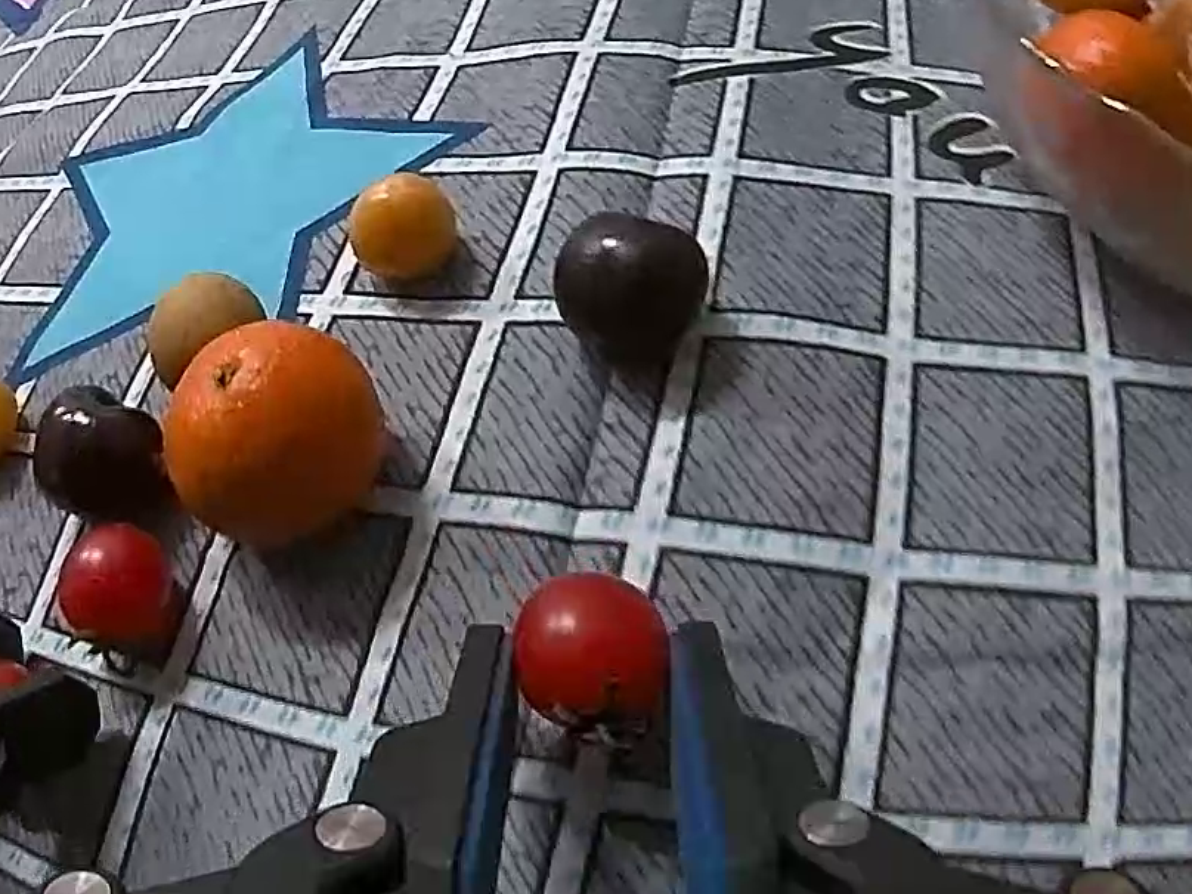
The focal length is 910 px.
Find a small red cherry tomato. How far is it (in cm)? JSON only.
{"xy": [588, 649], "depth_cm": 11.2}
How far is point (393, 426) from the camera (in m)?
0.168
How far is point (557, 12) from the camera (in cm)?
23.2
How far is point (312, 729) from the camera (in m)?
0.139
